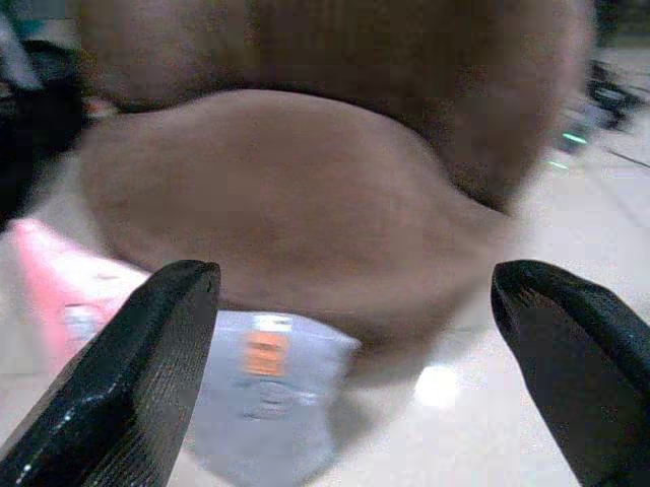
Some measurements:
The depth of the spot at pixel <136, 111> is 83.4 cm.
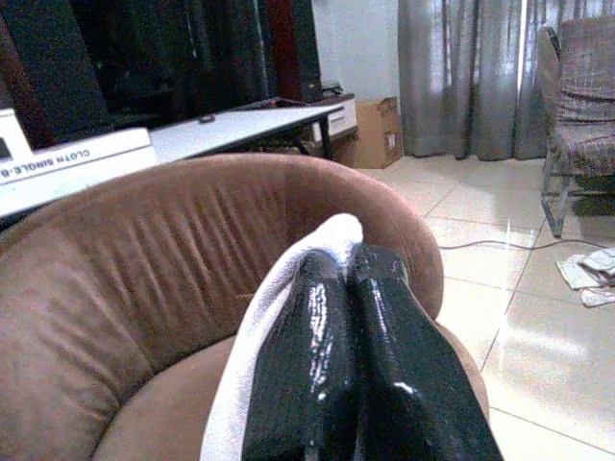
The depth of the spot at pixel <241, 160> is 86.5 cm.
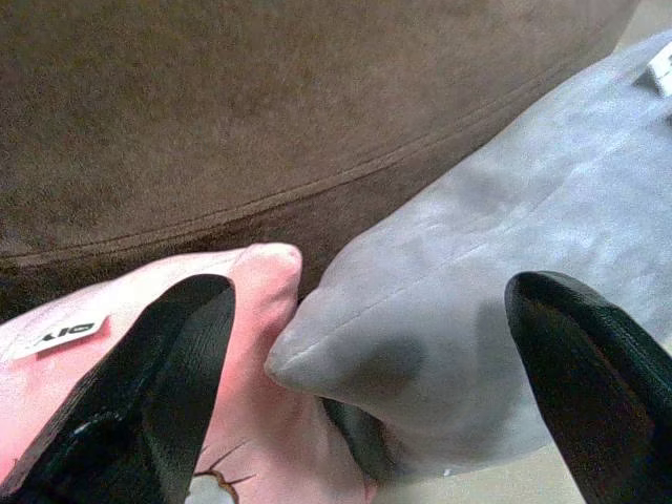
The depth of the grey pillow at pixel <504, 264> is 14.3 cm.
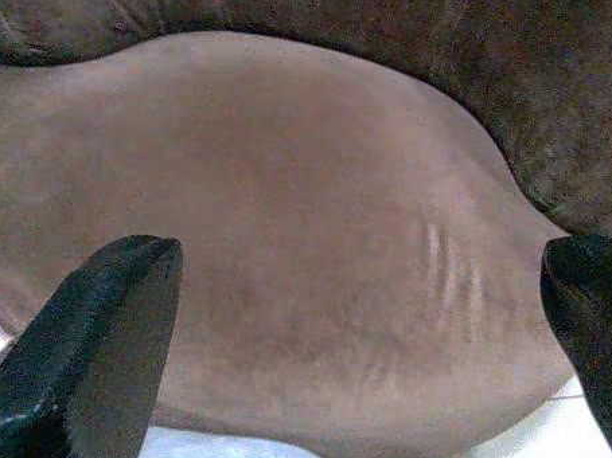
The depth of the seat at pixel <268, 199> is 52.4 cm.
